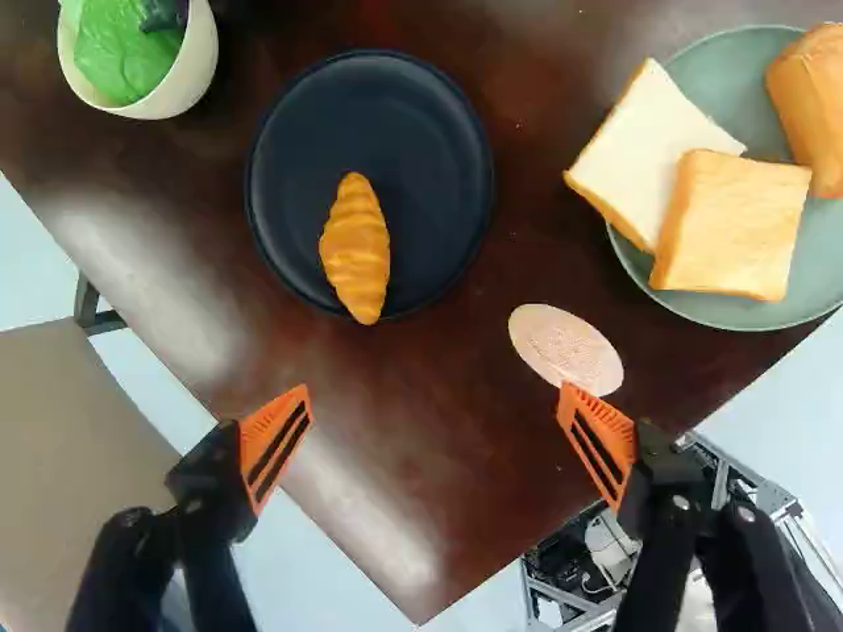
[INFO] the golden croissant end-to-end length (cm): 14
[INFO] the green plate at (632, 270) camera depth (cm): 29
[INFO] the golden croissant physical width (cm): 6
